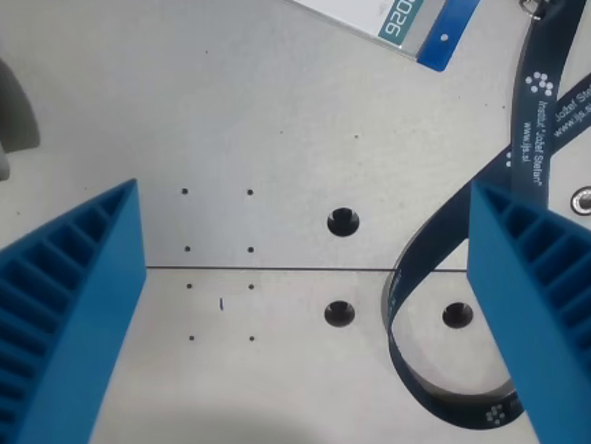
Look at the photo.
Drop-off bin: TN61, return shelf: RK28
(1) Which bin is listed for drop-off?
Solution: The drop-off bin is TN61.
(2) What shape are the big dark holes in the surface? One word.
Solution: Round
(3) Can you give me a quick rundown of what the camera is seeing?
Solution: A pale grey surface with small and large holes and a dark seam running across it. A dark navy lanyard with white print curls down the right side, and part of a white and blue badge shows at the top. Two blue ribbed gripper fingers come in from the left and right edges.
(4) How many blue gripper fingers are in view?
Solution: Two
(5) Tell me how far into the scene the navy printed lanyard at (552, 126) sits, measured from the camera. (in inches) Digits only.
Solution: 16.9
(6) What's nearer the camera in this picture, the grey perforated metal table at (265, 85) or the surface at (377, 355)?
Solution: grey perforated metal table at (265, 85)
